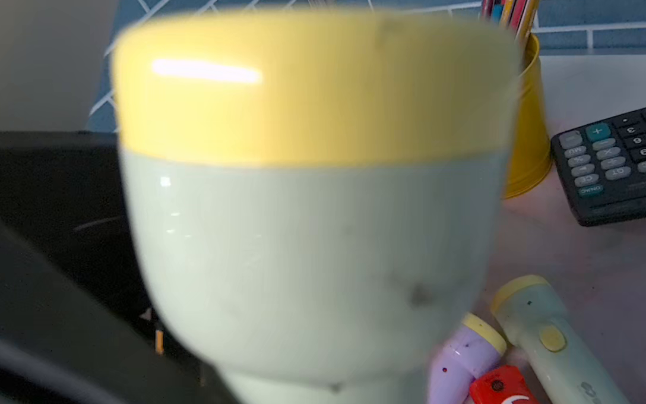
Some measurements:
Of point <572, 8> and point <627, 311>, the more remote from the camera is point <572, 8>.
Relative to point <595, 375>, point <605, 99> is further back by 20cm.
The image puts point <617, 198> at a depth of 33cm.
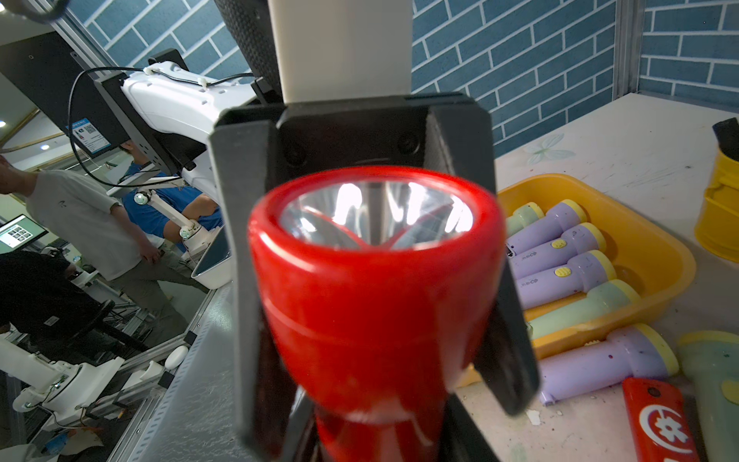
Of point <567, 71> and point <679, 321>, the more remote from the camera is point <567, 71>.
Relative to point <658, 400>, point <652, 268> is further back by 7cm.
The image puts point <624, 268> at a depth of 33cm.
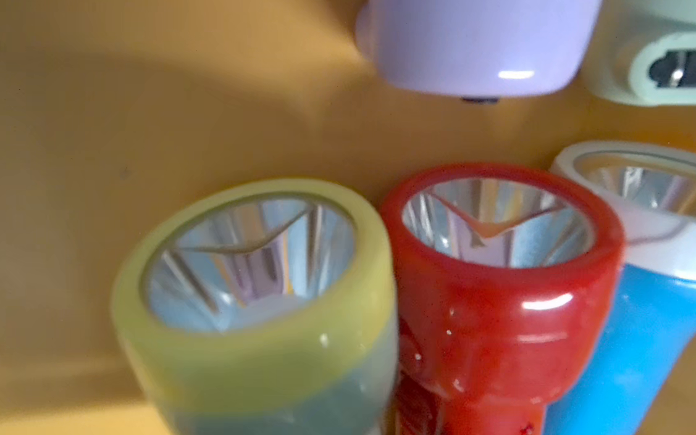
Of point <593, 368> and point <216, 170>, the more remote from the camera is point <593, 368>.
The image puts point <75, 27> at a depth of 7cm.
